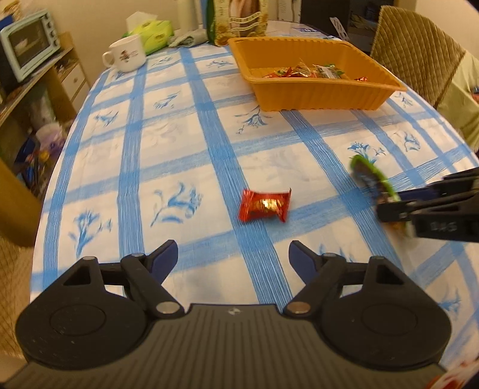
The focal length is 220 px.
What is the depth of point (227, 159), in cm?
26.0
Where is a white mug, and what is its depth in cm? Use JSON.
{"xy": [127, 51], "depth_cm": 41.7}
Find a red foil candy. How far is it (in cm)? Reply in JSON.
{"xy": [257, 206], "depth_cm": 20.4}
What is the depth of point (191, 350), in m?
0.043
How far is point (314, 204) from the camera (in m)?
0.218
